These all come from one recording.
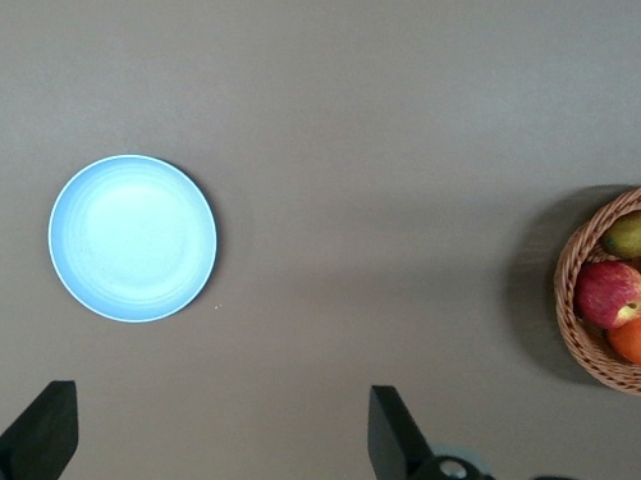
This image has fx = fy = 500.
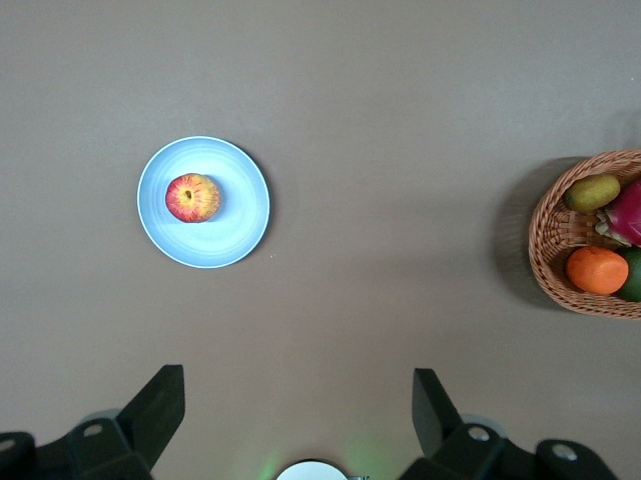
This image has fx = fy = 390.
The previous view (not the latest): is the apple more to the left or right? Right
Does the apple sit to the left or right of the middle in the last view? Left
